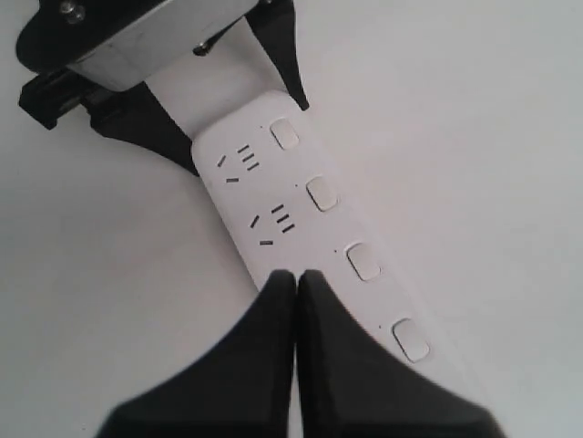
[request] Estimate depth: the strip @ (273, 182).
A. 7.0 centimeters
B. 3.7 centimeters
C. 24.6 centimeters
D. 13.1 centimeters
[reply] C. 24.6 centimeters
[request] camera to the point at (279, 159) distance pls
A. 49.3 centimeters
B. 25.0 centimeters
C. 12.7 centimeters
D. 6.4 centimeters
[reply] B. 25.0 centimeters
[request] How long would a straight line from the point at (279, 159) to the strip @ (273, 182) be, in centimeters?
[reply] 1.4 centimeters
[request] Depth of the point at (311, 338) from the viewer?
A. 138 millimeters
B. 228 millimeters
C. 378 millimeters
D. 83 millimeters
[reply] D. 83 millimeters
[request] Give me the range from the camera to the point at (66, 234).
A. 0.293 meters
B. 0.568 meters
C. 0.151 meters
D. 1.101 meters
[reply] A. 0.293 meters
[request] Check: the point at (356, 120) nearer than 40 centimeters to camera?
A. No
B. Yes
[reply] B. Yes
